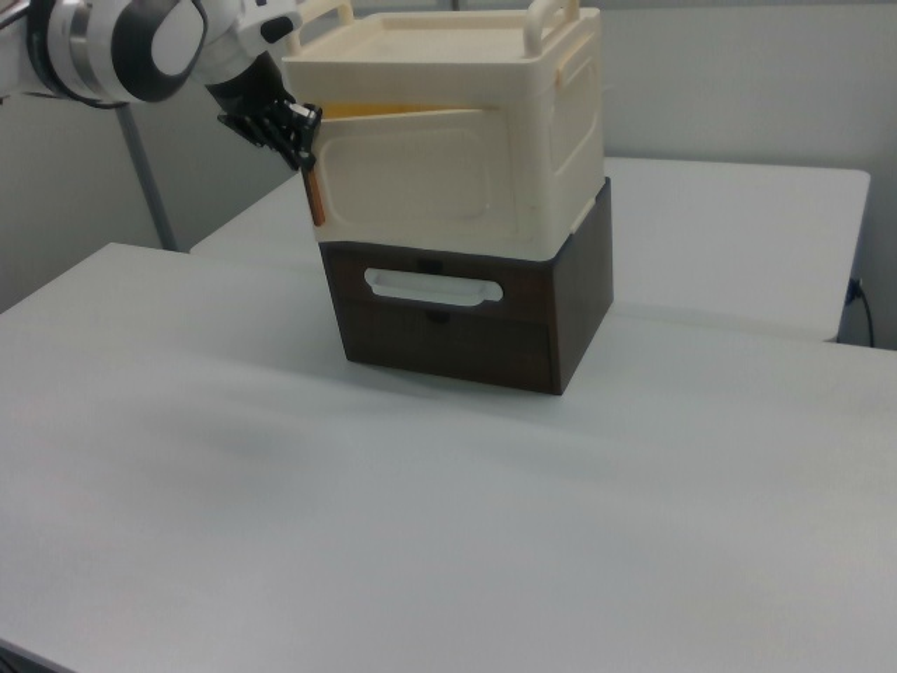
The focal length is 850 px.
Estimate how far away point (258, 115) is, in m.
0.942
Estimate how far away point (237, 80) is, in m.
0.869
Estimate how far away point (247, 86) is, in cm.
87.3
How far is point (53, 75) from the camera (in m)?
0.753
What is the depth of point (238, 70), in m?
0.849
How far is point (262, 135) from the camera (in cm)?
96.6
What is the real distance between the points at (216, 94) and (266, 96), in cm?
5.1
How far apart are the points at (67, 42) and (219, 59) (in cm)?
14.6
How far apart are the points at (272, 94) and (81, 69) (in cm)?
21.2
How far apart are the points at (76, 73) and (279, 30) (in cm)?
20.3
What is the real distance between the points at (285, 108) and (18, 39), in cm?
26.5
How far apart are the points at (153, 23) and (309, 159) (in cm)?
30.3
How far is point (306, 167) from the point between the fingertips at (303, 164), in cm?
1.9
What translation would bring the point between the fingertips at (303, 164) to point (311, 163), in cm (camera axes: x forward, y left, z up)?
-2.0, -1.3, -0.2
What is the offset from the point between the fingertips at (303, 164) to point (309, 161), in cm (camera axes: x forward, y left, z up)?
-2.3, -1.1, -0.1
